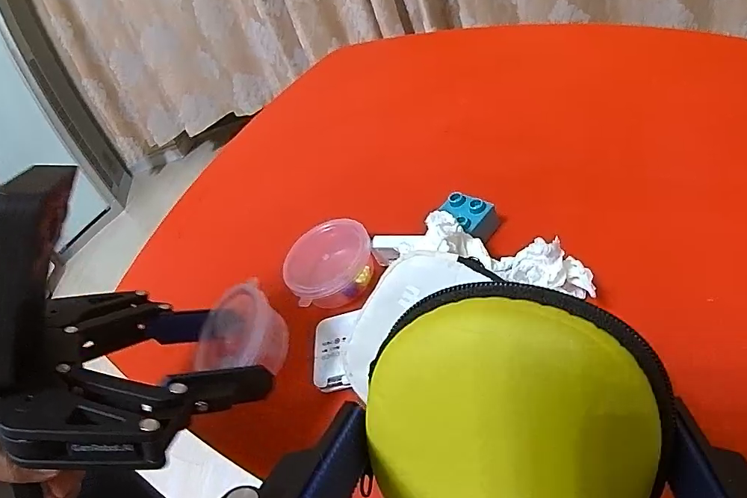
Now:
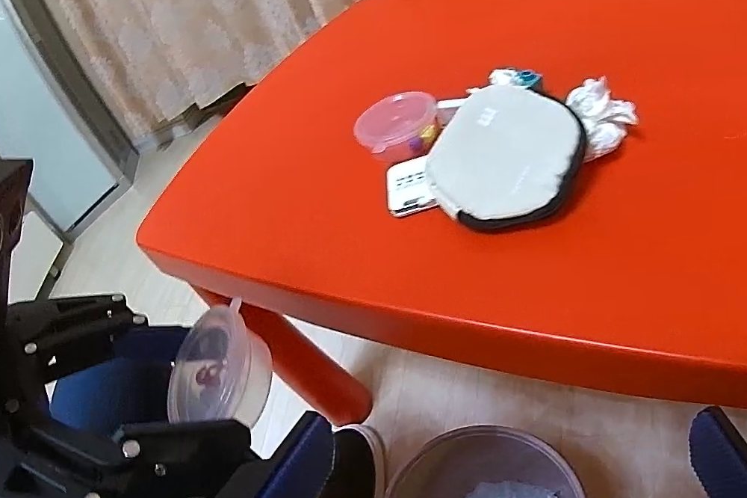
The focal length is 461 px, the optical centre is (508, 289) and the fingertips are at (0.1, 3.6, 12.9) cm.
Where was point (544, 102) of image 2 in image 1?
[475, 280]
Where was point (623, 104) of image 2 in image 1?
[581, 268]
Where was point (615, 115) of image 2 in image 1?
[571, 281]
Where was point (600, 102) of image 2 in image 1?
[552, 268]
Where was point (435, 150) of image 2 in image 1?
[362, 316]
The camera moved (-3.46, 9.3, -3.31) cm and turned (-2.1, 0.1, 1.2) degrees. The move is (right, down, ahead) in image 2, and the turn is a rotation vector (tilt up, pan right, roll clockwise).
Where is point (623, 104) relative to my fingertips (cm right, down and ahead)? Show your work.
Same point in image 1: (581, 268)
Lens distortion: too large to triangulate
Depth by eye: about 25.6 cm
Right of the camera: about 6.9 cm
Down from the camera: about -11.2 cm
From the fingertips = (right, down, depth) - fingertips = (6.9, -11.2, 25.6) - (0.1, 3.6, 12.9) = (6.8, -14.8, 12.7) cm
Between the fingers? no
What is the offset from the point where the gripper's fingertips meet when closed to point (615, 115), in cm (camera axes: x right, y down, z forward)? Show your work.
Same point in image 1: (571, 281)
Lens distortion: too large to triangulate
Depth by eye: about 25.7 cm
Right of the camera: about 6.4 cm
Down from the camera: about -10.4 cm
From the fingertips = (right, down, depth) - fingertips = (6.4, -10.4, 25.7) - (0.1, 3.6, 12.9) = (6.3, -14.0, 12.8) cm
Between the fingers? no
